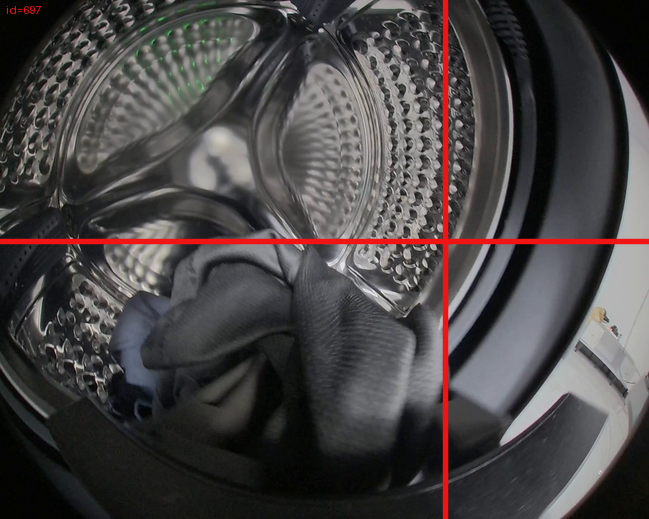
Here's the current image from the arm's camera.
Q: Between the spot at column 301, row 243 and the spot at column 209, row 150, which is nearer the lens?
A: spot at column 209, row 150
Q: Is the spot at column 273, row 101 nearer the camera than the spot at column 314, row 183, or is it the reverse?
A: spot at column 273, row 101
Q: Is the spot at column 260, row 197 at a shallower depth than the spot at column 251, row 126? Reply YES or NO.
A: NO
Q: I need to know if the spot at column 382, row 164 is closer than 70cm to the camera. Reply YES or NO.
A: YES
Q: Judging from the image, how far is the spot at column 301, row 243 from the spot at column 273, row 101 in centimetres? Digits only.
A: 20.2
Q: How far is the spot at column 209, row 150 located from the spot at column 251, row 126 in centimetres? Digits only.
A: 5.6
